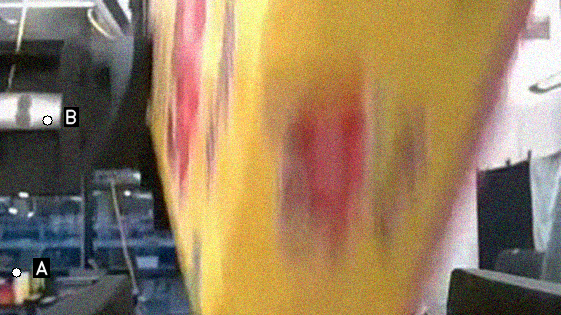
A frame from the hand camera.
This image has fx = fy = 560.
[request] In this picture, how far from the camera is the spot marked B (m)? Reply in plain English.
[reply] Looks like 0.25 meters.
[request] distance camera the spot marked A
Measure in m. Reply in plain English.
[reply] The depth is 3.55 meters.
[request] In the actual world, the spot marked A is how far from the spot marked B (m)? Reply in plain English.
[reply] It's about 3.77 meters.
